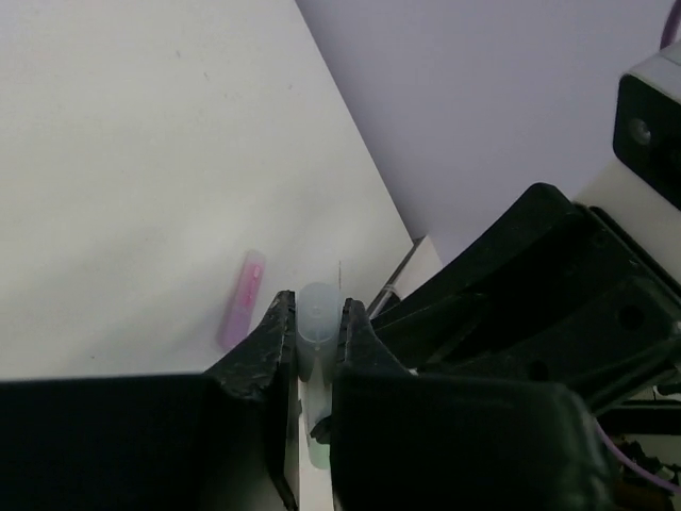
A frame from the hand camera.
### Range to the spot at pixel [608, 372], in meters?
0.129

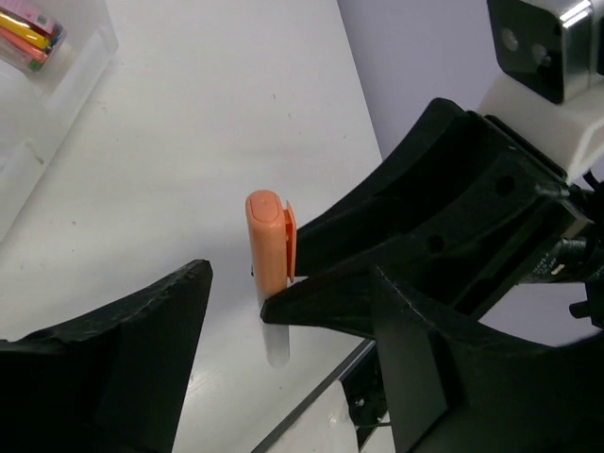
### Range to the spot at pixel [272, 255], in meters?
0.147

